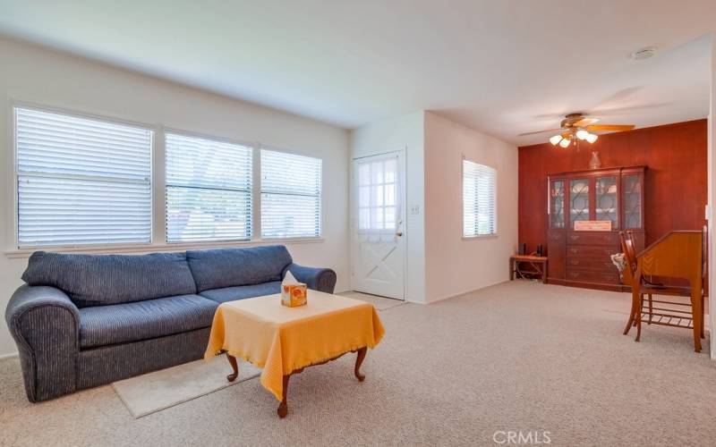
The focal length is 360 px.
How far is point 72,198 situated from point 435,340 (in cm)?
359

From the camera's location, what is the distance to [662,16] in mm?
2707

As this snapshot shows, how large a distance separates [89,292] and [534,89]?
4.83m

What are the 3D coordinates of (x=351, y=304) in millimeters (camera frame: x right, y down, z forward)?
(-46, 552, 2482)

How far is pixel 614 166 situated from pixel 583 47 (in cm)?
382

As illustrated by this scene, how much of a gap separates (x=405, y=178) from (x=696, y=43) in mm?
3139

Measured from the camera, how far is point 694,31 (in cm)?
292

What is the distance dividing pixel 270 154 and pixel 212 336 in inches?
117

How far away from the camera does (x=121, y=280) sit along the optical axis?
3.11 m

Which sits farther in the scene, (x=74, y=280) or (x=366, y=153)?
(x=366, y=153)

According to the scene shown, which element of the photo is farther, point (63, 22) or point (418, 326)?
point (418, 326)

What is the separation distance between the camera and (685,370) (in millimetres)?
2723

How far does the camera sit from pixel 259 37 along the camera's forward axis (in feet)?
9.83

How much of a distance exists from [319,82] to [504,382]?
3.32 meters

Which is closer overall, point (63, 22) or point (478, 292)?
point (63, 22)

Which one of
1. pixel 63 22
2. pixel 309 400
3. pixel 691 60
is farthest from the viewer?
pixel 691 60

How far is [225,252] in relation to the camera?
4012 mm

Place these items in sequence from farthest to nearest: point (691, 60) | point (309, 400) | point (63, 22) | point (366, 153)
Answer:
point (366, 153) → point (691, 60) → point (63, 22) → point (309, 400)

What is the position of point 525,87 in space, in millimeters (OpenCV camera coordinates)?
(1883, -1532, 4086)

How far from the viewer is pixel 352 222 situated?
19.2ft

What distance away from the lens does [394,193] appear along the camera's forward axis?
5.31 metres

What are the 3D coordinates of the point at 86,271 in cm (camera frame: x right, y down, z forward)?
(-223, 39, 298)

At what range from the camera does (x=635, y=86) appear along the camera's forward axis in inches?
160
